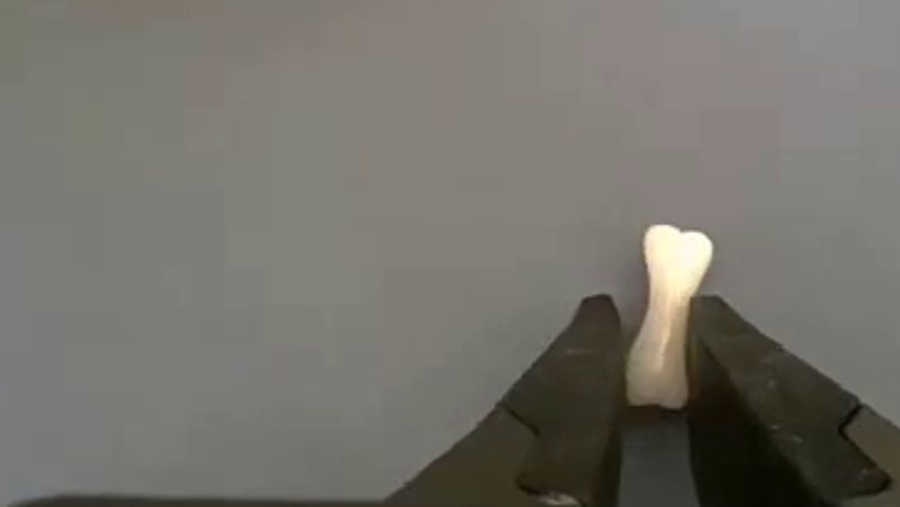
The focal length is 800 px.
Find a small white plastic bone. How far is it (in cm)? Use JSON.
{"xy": [671, 310], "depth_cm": 10.5}
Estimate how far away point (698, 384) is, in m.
0.089
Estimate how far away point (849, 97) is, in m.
0.118
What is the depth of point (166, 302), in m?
0.111
